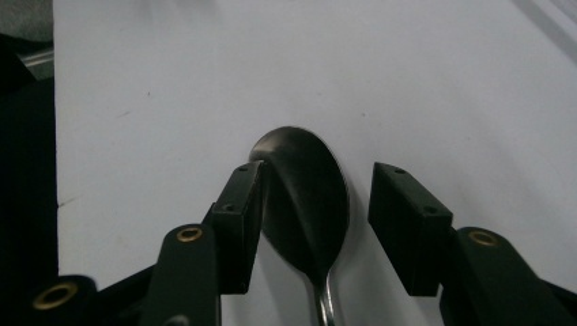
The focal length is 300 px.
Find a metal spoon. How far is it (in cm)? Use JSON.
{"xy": [305, 223], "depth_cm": 8.3}
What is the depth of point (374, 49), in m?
0.142
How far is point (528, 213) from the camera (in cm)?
10.6
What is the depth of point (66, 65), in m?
0.149
